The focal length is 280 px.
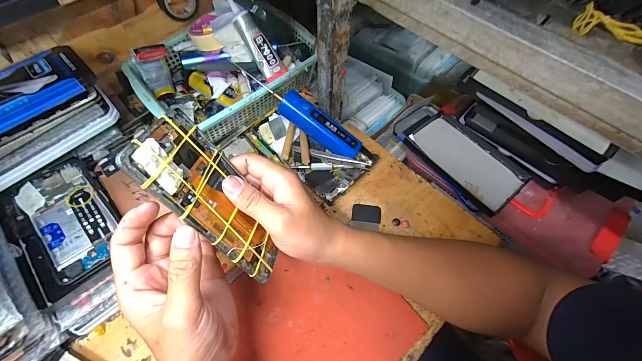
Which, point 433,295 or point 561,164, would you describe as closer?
point 433,295

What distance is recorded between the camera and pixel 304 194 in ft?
0.866

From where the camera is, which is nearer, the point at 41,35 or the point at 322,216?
the point at 322,216

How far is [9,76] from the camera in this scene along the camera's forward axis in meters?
0.337

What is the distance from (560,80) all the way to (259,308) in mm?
366

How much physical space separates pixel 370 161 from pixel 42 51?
1.489 feet

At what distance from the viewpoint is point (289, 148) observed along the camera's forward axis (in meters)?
0.417

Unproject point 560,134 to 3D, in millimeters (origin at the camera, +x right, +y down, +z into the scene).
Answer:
(301, -57, 354)

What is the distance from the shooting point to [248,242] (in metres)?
0.259

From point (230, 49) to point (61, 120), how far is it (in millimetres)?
240

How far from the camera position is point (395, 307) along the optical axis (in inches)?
13.15

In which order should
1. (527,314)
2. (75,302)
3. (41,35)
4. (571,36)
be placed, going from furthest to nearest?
(41,35) → (75,302) → (527,314) → (571,36)

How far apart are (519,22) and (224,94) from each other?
382mm

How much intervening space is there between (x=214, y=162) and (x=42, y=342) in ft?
0.902

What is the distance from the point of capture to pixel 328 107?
1.412 ft

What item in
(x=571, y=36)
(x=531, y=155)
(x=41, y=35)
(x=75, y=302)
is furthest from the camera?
(x=531, y=155)

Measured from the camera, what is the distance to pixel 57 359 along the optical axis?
1.013 ft

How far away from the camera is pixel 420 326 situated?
1.077 ft

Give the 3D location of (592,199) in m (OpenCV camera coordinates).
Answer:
(0.401, 0.029, 0.416)

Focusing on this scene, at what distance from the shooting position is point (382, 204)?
40.4 centimetres

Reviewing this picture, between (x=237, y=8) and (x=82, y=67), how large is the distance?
210 mm

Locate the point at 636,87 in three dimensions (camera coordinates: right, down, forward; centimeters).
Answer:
(21.8, -6.4, 19.5)
